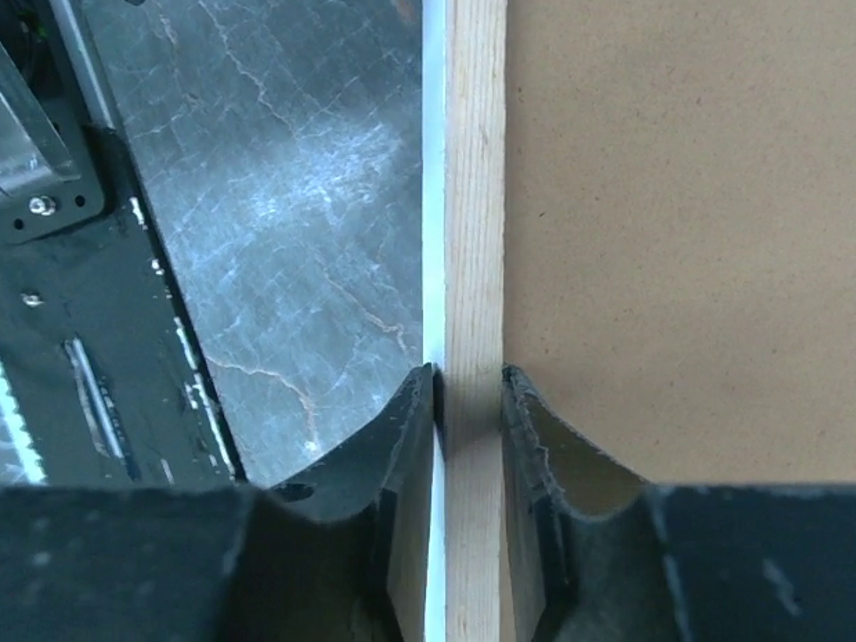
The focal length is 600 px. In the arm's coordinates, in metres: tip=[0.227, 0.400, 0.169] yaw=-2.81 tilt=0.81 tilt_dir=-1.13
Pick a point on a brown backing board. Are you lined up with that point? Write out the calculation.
Brown backing board: pixel (786, 137)
Going straight down, the gripper lands at: (469, 378)
Error right in the image ≈ 0.098 m
Error up in the image ≈ 0.071 m
Image right, in the arm's axes = (cos(yaw), sin(yaw)) = (cos(-2.81), sin(-2.81)) = (-0.946, -0.326)
Image up, in the arm's axes = (-sin(yaw), cos(yaw)) = (0.326, -0.946)
Move = error right × image right + error up × image up = 0.098 × (-0.946, -0.326) + 0.071 × (0.326, -0.946) = (-0.070, -0.099) m
Goal = tip + move = (0.227, 0.400) + (-0.070, -0.099) = (0.157, 0.301) m
Distance to move = √((-0.070)² + (-0.099)²) = 0.121 m
Lined up (within 0.02 m)? 0.121 ≥ 0.02, so no
